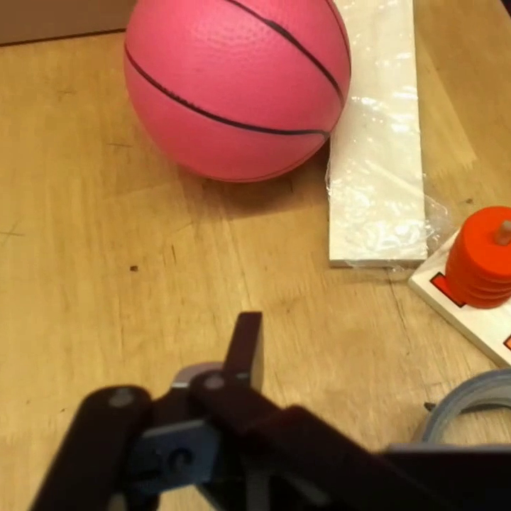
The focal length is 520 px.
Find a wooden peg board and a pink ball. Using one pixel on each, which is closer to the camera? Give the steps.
Wooden peg board: at (500, 328), depth ~ 26.0 cm
Pink ball: at (238, 62), depth ~ 22.8 cm
Compare the depths: 22.8 < 26.0
Closer to the camera: pink ball
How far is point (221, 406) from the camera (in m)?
0.106
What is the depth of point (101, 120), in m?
0.354
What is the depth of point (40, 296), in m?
0.298
